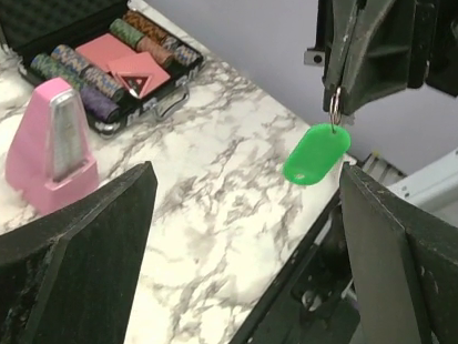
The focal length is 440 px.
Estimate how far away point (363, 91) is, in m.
0.222
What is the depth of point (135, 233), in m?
0.127
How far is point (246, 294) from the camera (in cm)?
64.6
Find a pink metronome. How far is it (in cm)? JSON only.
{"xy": [52, 165], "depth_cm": 56.6}
